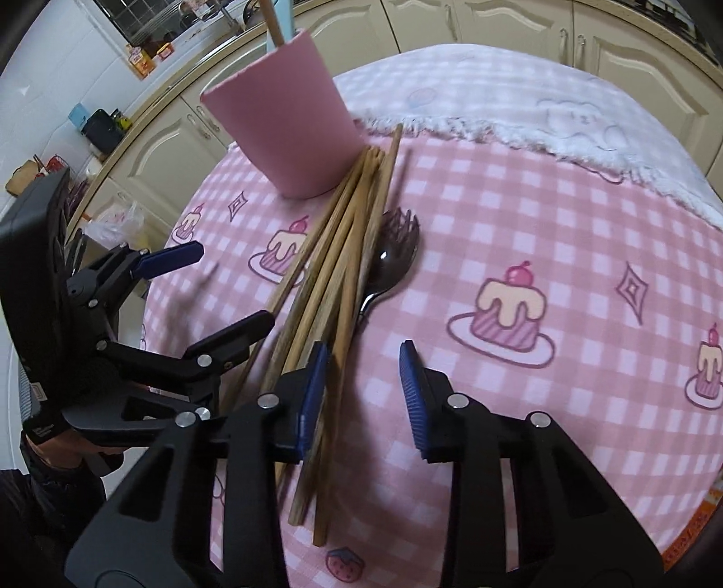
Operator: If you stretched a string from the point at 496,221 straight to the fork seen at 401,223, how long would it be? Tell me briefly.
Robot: Around 55 millimetres, point to point.
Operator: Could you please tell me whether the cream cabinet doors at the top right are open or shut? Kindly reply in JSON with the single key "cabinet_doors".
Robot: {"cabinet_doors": "shut"}
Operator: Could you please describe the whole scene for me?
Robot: A round table with a decorated cloth stands in a kitchen, with cream cabinets and a tiled wall behind it. A pink cup, several long wooden sticks and a dark fork are on the table. Black gripper jaws with blue tips reach in from the bottom, and another similar gripper is at the left with part of a hand near it.
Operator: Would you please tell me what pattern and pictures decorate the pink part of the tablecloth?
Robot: Checks with cartoon cakes and diamond-like sparkles
